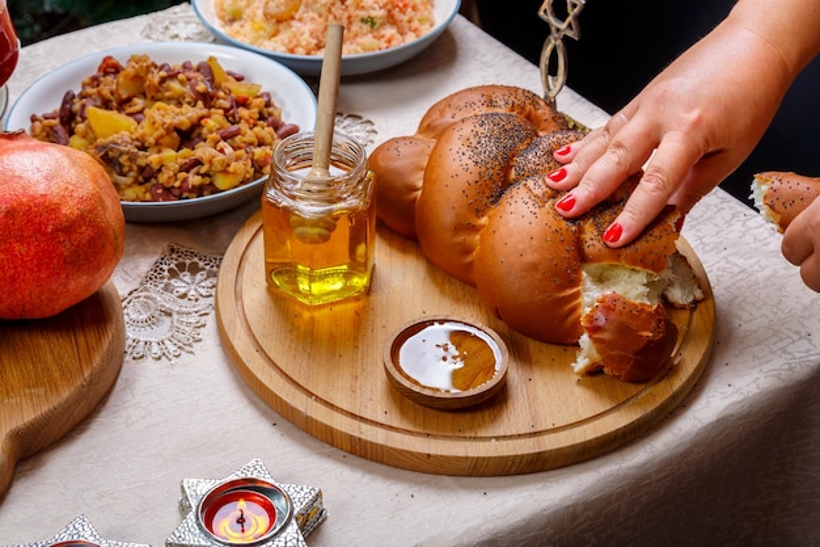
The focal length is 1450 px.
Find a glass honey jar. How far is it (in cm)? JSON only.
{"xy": [318, 222], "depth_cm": 89.4}
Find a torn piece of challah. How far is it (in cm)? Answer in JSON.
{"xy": [525, 232], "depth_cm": 87.8}
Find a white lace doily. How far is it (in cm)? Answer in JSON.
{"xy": [170, 304], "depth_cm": 94.2}
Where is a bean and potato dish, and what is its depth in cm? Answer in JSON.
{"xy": [169, 126], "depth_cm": 99.5}
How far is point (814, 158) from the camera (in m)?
1.213
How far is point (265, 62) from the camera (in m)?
1.124
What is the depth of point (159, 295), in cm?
94.7
